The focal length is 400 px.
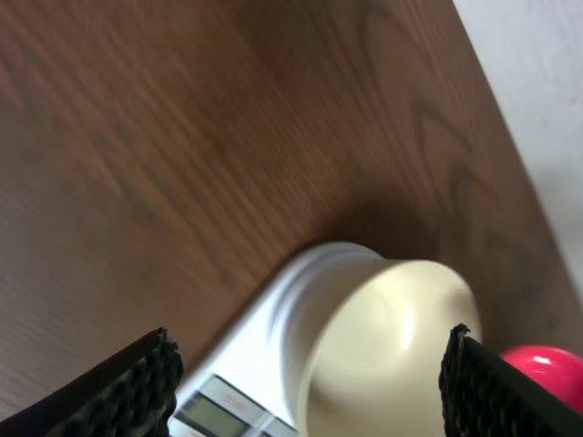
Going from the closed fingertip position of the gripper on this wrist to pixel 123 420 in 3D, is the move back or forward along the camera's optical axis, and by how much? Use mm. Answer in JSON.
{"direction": "back", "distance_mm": 17}

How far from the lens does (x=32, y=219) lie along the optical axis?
0.246 meters

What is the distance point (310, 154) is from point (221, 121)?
8.0cm

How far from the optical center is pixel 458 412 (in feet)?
0.296

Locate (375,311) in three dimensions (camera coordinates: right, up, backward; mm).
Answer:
(73, -80, -338)

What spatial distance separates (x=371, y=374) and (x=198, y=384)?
14.7cm

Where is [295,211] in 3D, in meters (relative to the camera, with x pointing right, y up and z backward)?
(0.004, 0.006, -0.334)

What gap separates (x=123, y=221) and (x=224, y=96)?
0.113 meters

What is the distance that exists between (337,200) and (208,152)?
123mm

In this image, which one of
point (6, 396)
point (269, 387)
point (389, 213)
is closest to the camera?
point (6, 396)

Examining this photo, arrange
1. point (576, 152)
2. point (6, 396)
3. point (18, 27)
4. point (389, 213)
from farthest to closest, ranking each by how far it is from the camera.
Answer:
point (576, 152) → point (389, 213) → point (6, 396) → point (18, 27)

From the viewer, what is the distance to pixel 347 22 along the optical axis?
331 millimetres

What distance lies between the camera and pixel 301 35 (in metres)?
0.313

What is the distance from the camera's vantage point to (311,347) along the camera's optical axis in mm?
240

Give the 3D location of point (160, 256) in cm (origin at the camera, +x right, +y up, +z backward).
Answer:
(-9.2, -2.7, -28.6)

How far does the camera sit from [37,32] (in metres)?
0.233

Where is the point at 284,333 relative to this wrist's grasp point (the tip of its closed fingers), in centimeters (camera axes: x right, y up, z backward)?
(-0.9, -5.2, -19.9)

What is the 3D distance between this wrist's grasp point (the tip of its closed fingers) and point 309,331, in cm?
16.6

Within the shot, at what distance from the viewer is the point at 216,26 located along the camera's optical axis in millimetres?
281

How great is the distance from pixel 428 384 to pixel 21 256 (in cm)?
31.4

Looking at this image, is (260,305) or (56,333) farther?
(260,305)

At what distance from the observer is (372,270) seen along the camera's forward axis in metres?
0.267

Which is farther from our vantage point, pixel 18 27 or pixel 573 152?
pixel 573 152

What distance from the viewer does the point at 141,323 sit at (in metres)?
0.286

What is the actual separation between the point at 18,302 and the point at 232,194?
15.1 centimetres

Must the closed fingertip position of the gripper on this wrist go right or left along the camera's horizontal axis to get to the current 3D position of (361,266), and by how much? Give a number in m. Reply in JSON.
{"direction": "right", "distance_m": 0.047}

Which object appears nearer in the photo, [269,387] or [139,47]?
[139,47]
